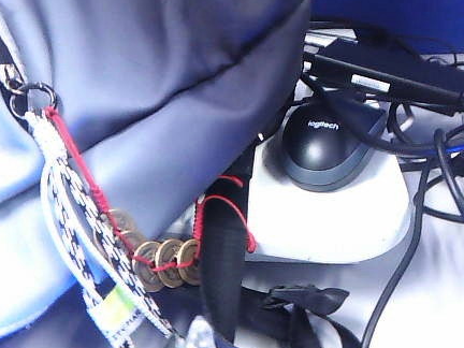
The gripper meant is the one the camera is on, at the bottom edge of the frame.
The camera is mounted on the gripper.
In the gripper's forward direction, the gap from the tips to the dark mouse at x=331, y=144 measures 213 mm.
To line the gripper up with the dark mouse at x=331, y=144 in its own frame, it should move 71 mm to the right and 84 mm down.
